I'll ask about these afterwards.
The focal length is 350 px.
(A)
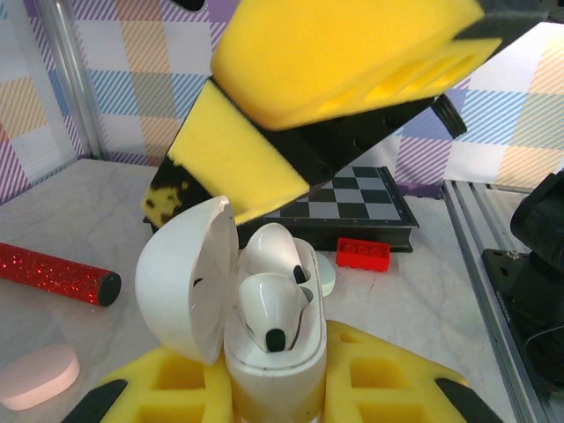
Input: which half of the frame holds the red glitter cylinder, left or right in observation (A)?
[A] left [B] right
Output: [A] left
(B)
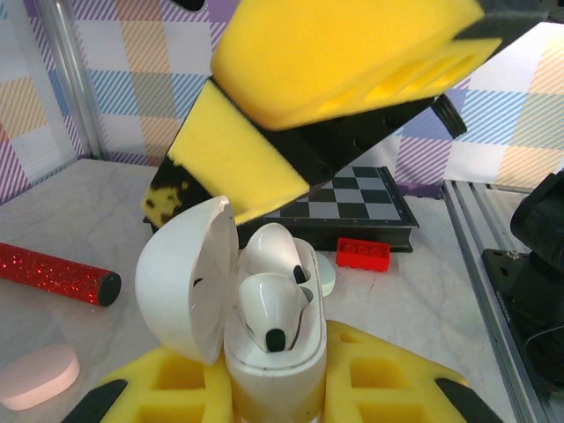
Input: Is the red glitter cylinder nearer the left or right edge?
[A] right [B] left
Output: [B] left
